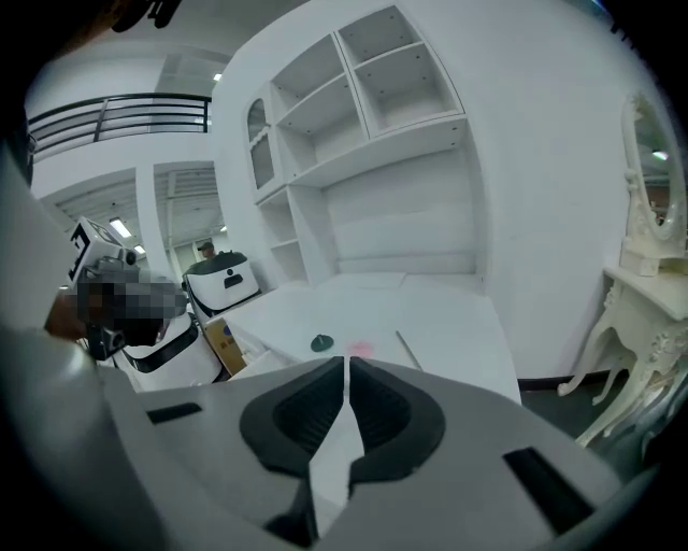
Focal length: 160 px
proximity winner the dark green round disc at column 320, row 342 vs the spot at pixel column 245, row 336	The dark green round disc at column 320, row 342.
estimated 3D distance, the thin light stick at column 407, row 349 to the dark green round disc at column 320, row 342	19.3 cm.
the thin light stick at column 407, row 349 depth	30.2 cm.
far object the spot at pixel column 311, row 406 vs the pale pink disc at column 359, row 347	The pale pink disc at column 359, row 347.
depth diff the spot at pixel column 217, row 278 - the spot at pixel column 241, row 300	-16.2 cm.
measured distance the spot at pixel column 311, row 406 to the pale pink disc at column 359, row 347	29.3 cm.
